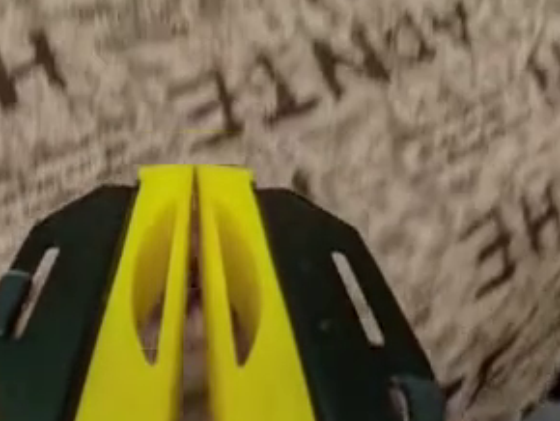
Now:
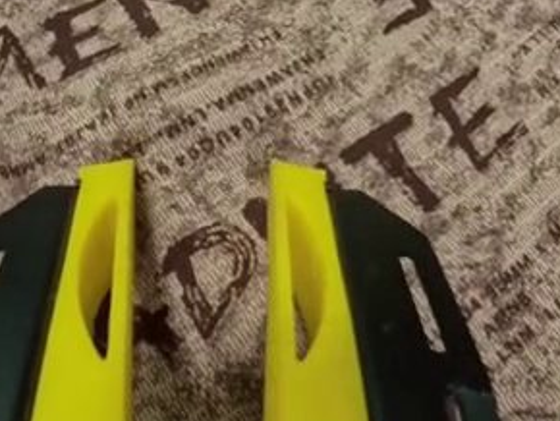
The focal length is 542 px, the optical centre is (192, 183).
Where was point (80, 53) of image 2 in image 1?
out of view
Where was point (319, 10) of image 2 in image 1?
out of view
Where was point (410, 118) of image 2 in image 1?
out of view
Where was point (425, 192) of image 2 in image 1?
out of view
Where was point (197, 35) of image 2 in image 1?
out of view
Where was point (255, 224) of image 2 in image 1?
out of view
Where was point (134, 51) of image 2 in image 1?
out of view
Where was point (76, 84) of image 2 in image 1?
out of view
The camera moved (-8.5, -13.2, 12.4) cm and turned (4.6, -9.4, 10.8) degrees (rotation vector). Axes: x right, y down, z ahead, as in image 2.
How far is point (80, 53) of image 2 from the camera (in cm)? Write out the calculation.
In image 1: out of view, so can't triangulate
Depth ≈ 23.8 cm
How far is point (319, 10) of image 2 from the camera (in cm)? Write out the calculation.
In image 1: out of view, so can't triangulate
Depth ≈ 24.5 cm
